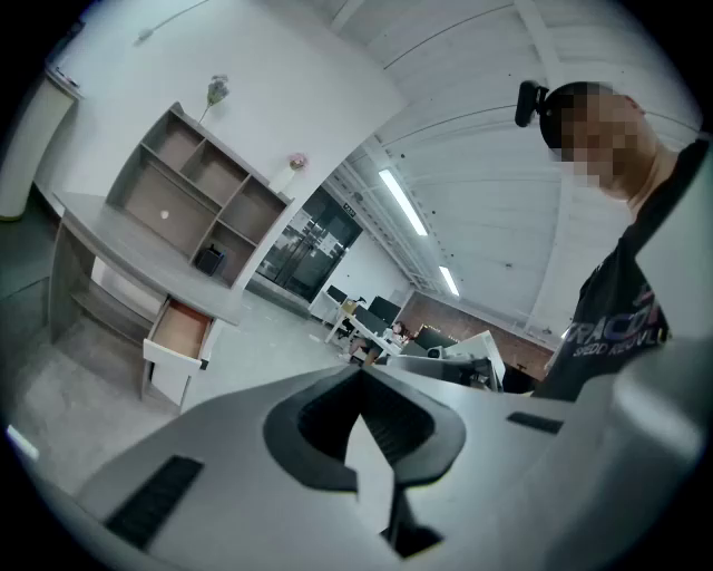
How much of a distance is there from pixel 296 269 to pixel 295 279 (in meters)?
0.16

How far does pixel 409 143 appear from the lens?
109.2 centimetres

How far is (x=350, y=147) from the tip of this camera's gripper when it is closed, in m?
0.93

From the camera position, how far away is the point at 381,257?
3.17 metres

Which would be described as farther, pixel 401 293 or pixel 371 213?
pixel 401 293

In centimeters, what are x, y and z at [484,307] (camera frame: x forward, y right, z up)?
(264.2, 232.2, -40.9)

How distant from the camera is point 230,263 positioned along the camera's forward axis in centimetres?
57.9

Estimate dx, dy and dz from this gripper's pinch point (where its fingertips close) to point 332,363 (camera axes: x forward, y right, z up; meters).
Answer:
(1.622, -0.275, -0.801)

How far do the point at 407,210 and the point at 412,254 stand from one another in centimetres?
125.2

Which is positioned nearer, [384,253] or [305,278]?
[305,278]

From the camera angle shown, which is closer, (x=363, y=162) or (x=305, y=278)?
(x=363, y=162)

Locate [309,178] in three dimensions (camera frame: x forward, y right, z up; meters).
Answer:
(0.653, -0.210, 0.465)

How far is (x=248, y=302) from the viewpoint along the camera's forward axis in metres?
1.81

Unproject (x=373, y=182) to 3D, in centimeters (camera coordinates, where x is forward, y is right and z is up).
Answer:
(178.1, 19.5, 119.7)

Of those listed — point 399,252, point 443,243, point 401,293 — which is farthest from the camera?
point 401,293

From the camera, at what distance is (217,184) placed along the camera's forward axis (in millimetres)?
467

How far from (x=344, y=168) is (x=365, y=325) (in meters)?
1.80

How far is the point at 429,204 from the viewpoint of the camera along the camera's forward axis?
159.6 centimetres

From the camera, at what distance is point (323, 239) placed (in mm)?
2660

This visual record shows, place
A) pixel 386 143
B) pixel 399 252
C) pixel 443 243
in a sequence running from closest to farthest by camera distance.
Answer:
pixel 386 143, pixel 443 243, pixel 399 252

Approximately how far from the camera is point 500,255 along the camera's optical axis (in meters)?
1.47

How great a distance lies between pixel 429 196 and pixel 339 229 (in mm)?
1600

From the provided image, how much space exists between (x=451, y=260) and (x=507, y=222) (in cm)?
113.0

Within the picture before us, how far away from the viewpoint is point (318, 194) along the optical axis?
2.45 meters

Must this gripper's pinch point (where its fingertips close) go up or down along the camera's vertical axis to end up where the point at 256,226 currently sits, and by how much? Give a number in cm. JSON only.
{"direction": "up", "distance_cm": 28.5}

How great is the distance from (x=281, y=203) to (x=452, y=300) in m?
3.48

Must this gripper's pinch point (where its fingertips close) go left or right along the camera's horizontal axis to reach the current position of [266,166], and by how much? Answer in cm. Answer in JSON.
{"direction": "left", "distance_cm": 36.9}
